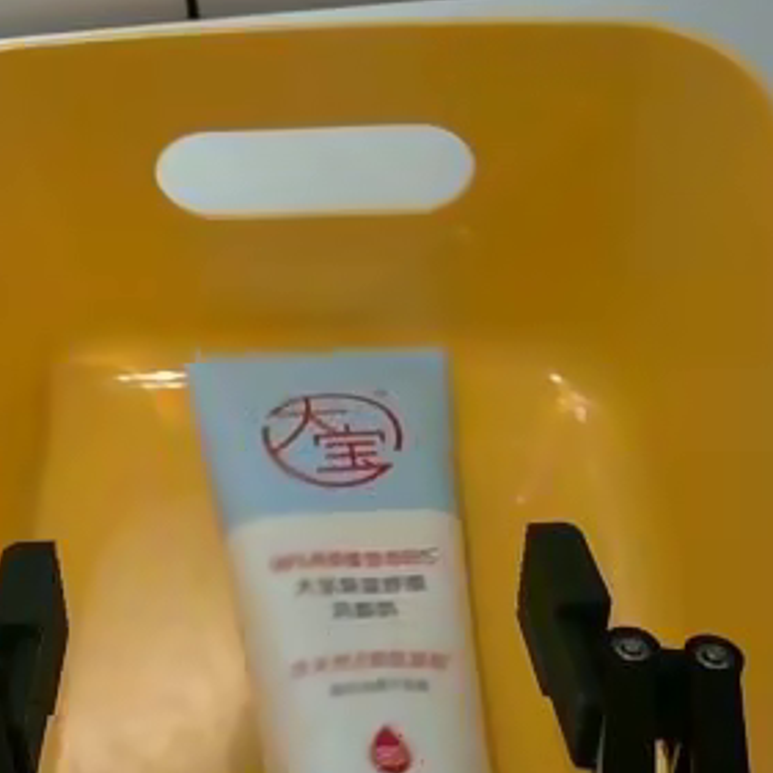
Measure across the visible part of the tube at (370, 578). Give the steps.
Actual size: about 6.3 cm
Edge pixels: (238, 593), (464, 568)
Size in the image = sqrt((464 - 238)^2 + (593 - 568)^2) = 227 px
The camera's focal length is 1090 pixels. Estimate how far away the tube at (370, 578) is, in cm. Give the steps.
Depth = focal length * actual size / size in the image = 1090 * 6.3 / 227 = 30.3 cm
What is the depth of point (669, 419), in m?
0.30
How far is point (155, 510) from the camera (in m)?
0.32
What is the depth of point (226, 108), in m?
0.27
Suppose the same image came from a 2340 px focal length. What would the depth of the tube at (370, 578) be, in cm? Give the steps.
Depth = focal length * actual size / size in the image = 2340 * 6.3 / 227 = 64.9 cm
